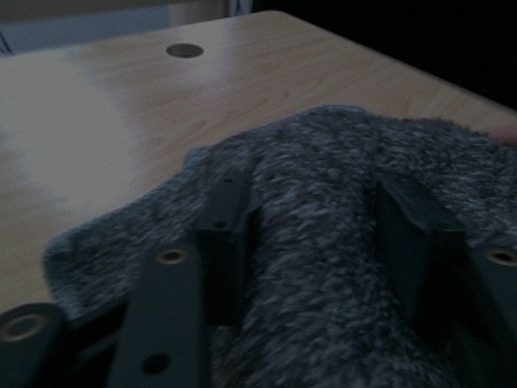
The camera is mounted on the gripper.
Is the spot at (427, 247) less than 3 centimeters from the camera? No
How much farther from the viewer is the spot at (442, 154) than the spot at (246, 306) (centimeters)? 4.4 centimeters
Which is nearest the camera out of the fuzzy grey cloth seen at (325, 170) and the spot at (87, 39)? The fuzzy grey cloth seen at (325, 170)
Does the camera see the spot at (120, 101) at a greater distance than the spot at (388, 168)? Yes
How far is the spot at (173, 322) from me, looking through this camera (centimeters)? 5.8 centimeters
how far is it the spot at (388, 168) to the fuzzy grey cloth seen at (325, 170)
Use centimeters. 2.3 centimeters
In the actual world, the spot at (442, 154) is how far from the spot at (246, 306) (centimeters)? 9.4 centimeters
